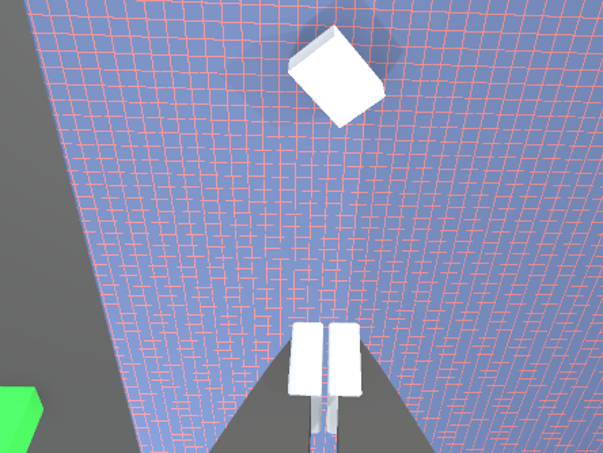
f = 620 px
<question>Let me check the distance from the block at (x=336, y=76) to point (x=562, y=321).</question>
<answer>0.301 m</answer>
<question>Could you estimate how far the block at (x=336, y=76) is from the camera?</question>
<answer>0.350 m</answer>
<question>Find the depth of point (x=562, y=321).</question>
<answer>0.506 m</answer>
